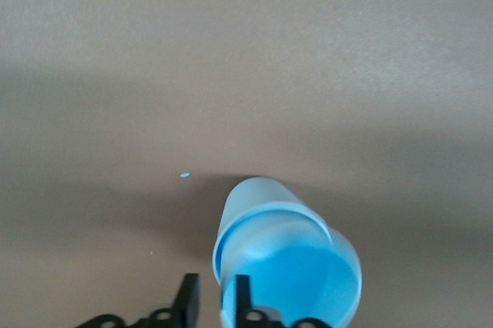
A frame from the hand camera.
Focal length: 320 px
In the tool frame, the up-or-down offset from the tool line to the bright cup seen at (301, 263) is 2.3 centimeters up.
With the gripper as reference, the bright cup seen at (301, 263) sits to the right.
